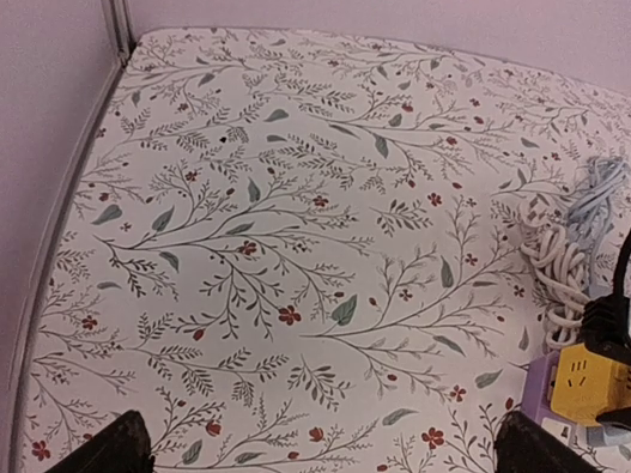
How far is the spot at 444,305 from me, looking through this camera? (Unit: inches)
It's roughly 14.6in from the lens.
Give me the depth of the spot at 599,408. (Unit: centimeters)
About 24.0cm from the camera.
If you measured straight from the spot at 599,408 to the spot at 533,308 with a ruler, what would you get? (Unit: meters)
Approximately 0.150m.
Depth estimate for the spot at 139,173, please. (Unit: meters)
It's roughly 0.409m from the lens.
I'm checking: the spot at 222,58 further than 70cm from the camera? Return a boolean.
false
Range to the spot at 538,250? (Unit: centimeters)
39.4cm or so.
